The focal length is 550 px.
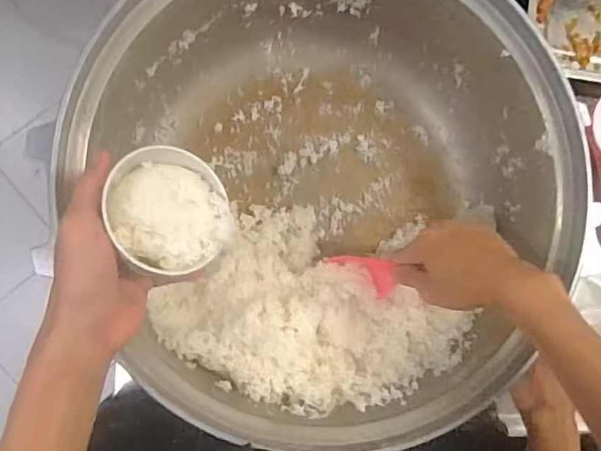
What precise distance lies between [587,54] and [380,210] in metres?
0.37

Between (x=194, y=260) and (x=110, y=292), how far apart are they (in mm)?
61

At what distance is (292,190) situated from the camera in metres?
0.66

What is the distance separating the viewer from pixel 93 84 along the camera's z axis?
47.5 centimetres

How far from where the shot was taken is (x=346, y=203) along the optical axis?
66.8cm

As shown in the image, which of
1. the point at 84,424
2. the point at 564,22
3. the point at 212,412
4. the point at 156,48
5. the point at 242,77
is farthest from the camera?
the point at 564,22

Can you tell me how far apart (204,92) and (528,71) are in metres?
0.35

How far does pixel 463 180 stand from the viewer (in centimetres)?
68.3

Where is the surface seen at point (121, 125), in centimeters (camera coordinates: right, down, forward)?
(-17.1, -9.6, 53.2)

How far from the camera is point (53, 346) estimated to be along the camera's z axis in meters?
0.35

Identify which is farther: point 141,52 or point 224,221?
point 141,52

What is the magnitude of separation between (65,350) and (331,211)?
1.228ft

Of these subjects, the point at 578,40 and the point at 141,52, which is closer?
the point at 141,52

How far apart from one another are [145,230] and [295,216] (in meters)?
0.28

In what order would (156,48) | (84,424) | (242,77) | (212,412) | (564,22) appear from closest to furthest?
(84,424) → (212,412) → (156,48) → (242,77) → (564,22)

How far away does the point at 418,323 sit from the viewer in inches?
23.18

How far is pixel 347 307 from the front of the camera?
57.6 centimetres

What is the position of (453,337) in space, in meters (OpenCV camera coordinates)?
(0.162, 0.117, 0.575)

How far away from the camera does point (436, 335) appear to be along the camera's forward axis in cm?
58.1

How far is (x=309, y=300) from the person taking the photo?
573 millimetres

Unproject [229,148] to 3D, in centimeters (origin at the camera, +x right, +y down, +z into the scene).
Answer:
(-8.3, -9.2, 65.5)

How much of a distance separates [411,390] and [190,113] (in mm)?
391
